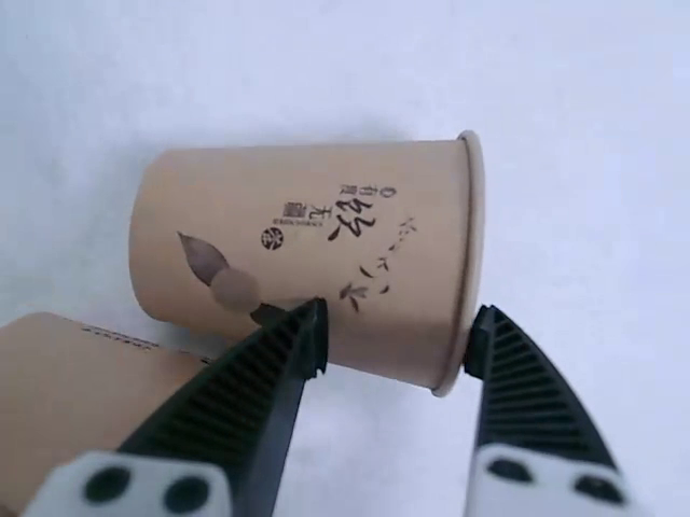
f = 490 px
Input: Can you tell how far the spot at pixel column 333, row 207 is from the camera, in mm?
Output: That's 124 millimetres.
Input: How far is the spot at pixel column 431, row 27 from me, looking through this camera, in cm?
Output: 15.1 centimetres or so.
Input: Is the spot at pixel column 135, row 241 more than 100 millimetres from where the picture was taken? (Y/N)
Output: Y.
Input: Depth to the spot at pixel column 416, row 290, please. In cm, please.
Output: Roughly 11.6 centimetres from the viewpoint.
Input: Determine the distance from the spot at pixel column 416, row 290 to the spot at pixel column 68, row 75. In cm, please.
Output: approx 12.7 centimetres
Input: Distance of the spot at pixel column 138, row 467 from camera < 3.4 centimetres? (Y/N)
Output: N.
